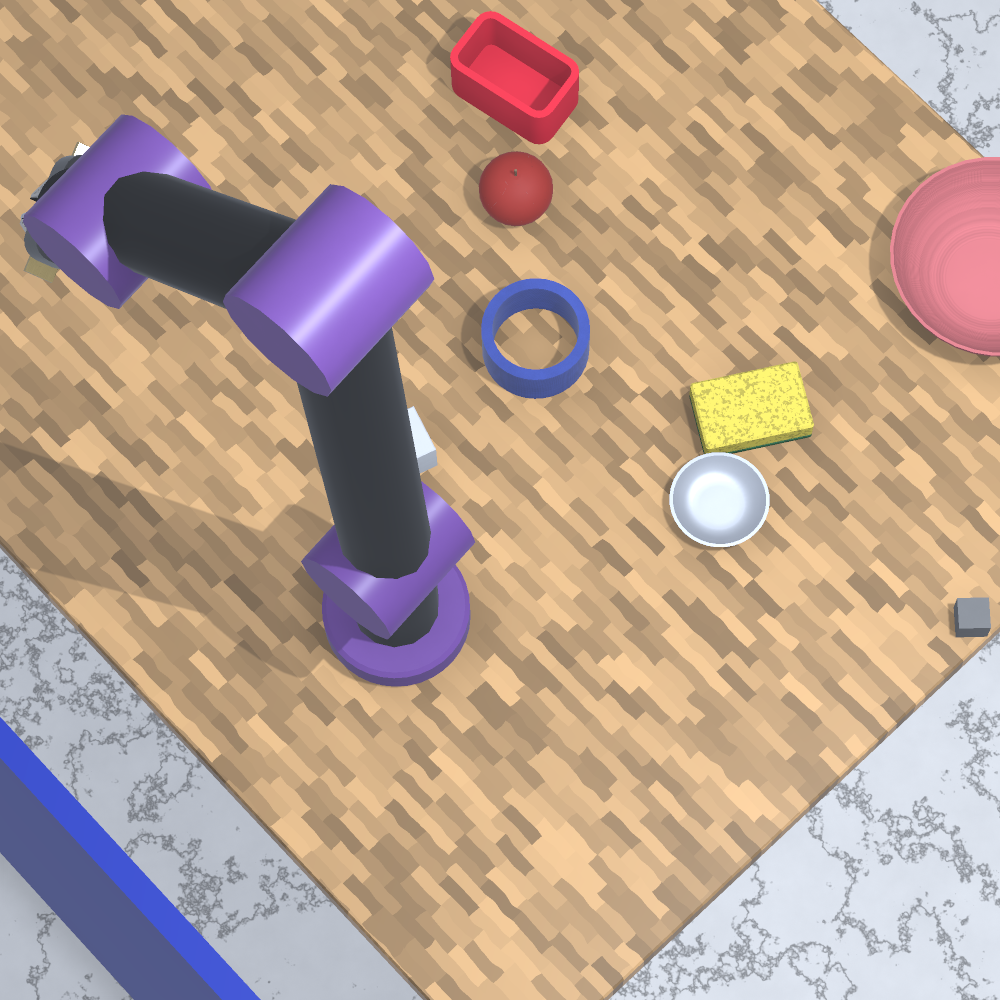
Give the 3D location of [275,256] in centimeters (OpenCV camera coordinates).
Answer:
(-14.9, -16.2, 233.3)

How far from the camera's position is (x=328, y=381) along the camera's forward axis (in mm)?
2332

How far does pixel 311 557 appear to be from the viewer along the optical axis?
2.835m

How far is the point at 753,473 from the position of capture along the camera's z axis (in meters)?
3.066

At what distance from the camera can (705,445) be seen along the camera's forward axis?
3.063m

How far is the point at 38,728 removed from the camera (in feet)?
12.329

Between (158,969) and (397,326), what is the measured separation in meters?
0.626

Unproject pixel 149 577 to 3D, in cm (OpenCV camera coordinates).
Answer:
(-30.5, 6.7, 305.9)

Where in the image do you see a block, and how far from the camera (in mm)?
(972, 617), 3011 mm

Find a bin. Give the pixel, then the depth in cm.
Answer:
[514,77], 320.2 cm

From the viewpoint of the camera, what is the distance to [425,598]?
2910 millimetres

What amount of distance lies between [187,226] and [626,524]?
73.9cm

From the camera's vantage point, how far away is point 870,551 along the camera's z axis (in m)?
3.059

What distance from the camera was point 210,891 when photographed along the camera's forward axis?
370.0cm

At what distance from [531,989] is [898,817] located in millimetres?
873

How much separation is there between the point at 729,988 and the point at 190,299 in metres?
1.005
